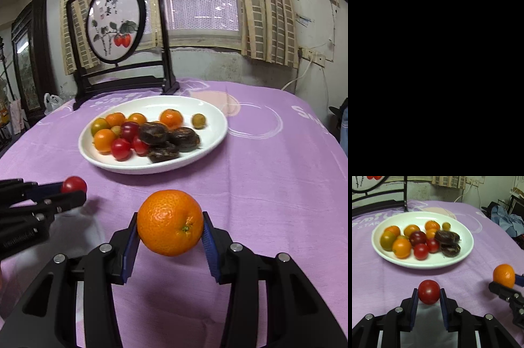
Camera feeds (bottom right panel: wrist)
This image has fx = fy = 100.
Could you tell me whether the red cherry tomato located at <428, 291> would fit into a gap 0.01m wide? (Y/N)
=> N.
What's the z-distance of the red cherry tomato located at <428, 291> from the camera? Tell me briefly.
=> Looks like 0.110m.
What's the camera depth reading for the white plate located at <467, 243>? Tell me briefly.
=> Maybe 0.230m.
